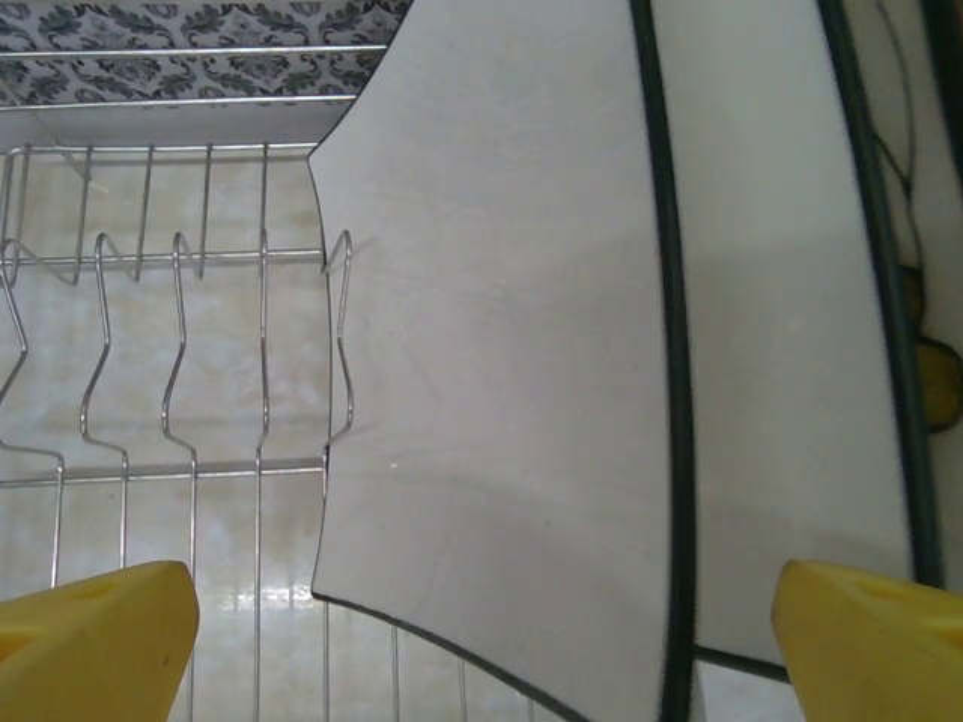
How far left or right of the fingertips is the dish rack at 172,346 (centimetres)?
16.3 cm to the left.

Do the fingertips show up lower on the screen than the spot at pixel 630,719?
No.

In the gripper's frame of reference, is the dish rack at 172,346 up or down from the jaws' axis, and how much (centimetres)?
5.3 cm down.

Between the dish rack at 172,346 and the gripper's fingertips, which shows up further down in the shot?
The gripper's fingertips.

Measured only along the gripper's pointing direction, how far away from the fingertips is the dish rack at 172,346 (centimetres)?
Around 21.7 cm.

